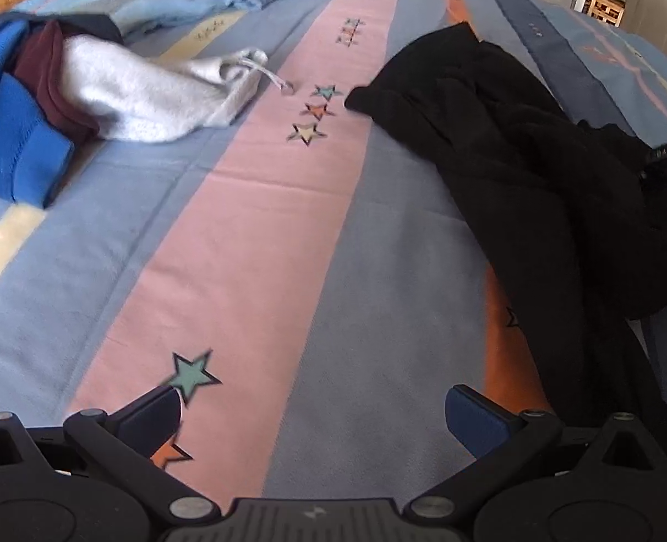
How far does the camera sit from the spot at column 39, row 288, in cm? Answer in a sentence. Looking through the camera, the spot at column 39, row 288 is about 24.3cm away.
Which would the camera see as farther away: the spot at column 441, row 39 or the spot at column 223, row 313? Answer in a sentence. Measured from the camera, the farther of the spot at column 441, row 39 and the spot at column 223, row 313 is the spot at column 441, row 39.
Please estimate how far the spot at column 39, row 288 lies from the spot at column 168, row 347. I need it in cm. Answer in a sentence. The direct distance between the spot at column 39, row 288 and the spot at column 168, row 347 works out to 12.2cm.
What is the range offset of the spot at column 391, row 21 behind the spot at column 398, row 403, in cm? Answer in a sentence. The spot at column 391, row 21 is more remote from the camera than the spot at column 398, row 403 by 39.4cm.
